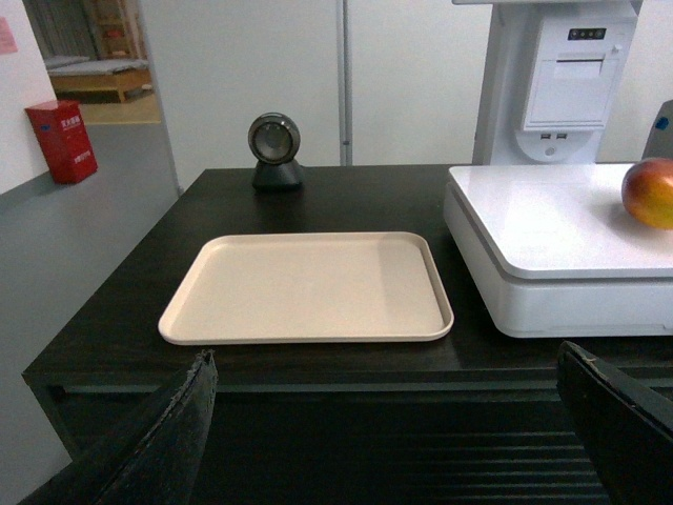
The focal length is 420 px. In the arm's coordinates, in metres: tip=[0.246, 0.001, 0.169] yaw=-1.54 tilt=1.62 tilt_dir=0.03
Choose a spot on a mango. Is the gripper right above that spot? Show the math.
Mango: at (651, 192)
Going straight down, the gripper lands: below the image
Error right in the image ≈ 0.279 m
Error up in the image ≈ 0.296 m
Image right, in the arm's axes = (cos(yaw), sin(yaw)) = (cos(-1.54), sin(-1.54)) = (0.031, -1.000)
Image up, in the arm's axes = (-sin(yaw), cos(yaw)) = (1.000, 0.031)
Move = error right × image right + error up × image up = 0.279 × (0.031, -1.000) + 0.296 × (1.000, 0.031) = (0.305, -0.270) m
New position = tip + move = (0.246, 0.001) + (0.305, -0.270) = (0.551, -0.269) m
Length of the move = √(0.305² + (-0.270)²) = 0.407 m
Lined up (within 0.02 m)? 0.407 ≥ 0.02, so no
